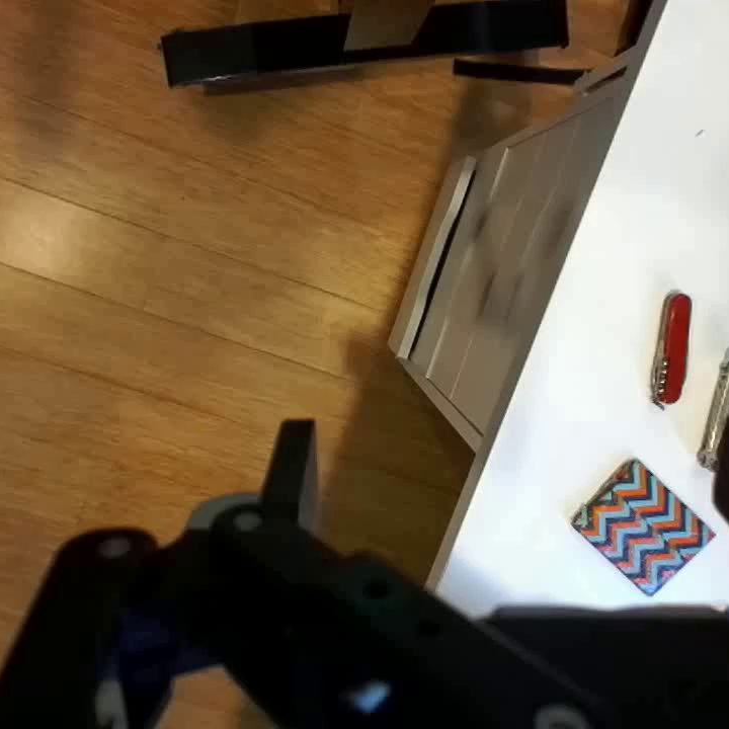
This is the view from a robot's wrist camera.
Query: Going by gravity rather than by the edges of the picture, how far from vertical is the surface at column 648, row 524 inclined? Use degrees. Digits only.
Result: 89
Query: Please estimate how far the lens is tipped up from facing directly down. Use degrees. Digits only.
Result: 10
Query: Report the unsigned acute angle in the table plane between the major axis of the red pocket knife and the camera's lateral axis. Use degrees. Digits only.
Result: 88
